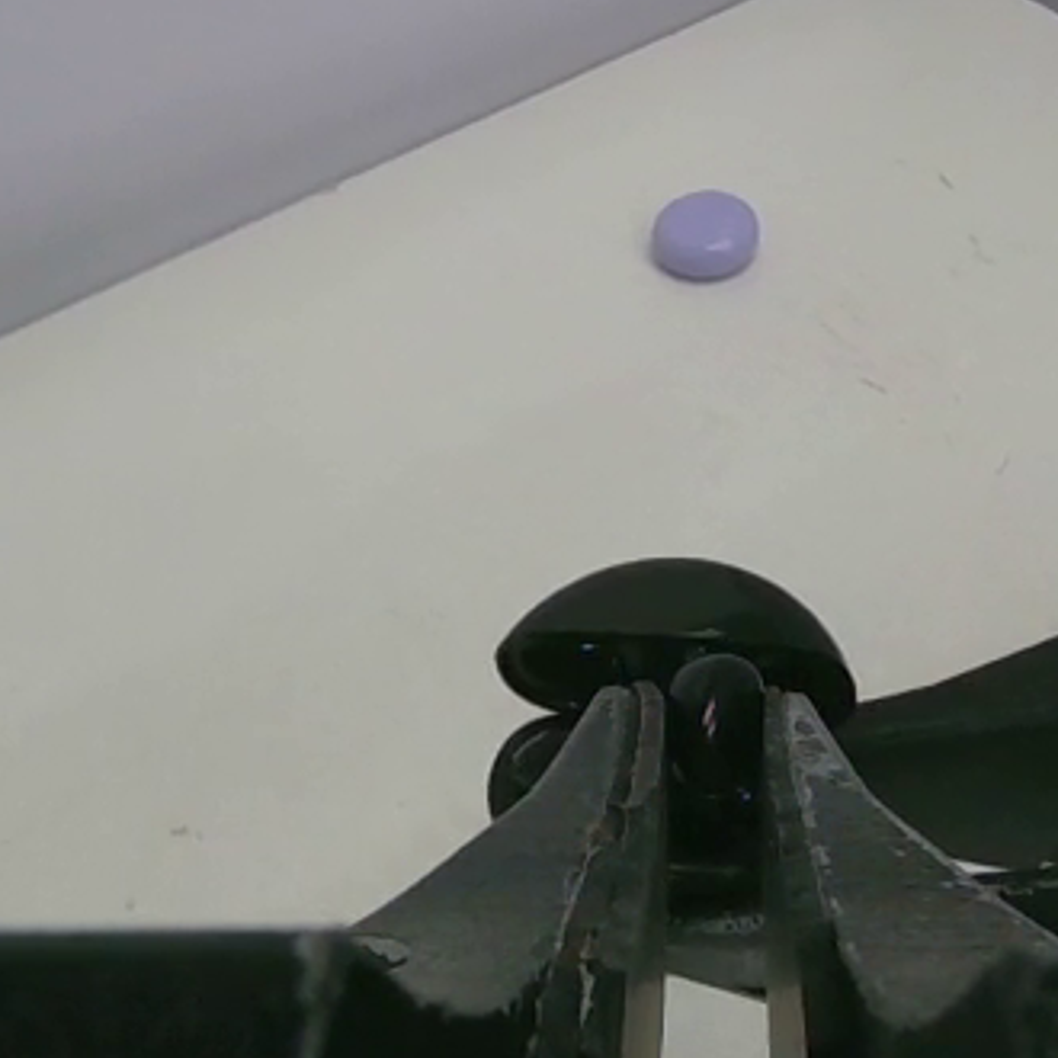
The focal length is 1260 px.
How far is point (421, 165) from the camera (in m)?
0.647
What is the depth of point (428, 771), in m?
0.429
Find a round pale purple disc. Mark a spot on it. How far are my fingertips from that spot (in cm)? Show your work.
Where the fingertips would meet: pixel (717, 722), depth ≈ 14.9 cm
Round pale purple disc: pixel (703, 235), depth ≈ 57.6 cm
Ahead = object depth - fingertip depth = 57.6 - 14.9 = 42.7 cm
Right of the fingertips ≈ -0.6 cm
Down from the fingertips ≈ -17.1 cm
Total distance = sqrt(ahead^2 + right^2 + down^2) = sqrt(42.7^2 + (-0.6)^2 + (-17.1)^2) = 46.0 cm
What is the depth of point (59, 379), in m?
0.555
